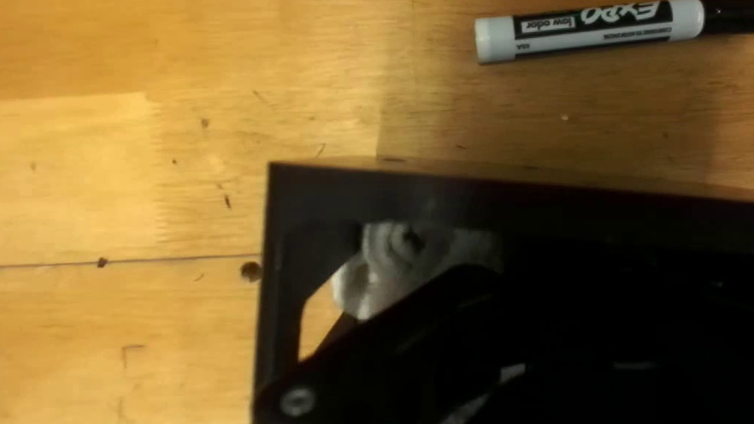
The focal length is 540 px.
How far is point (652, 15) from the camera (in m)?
0.214
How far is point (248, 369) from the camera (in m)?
0.245
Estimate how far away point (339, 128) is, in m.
0.239
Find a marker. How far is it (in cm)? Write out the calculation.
Pixel: (589, 29)
Opposite edges: (621, 4), (625, 43)
Apparent span = sqrt((625 - 621)^2 + (43 - 4)^2) = 39 px
Real span ≈ 1.6 cm
Depth = focal length * real span / apparent span = 540 * 1.6 / 39 = 22.2 cm
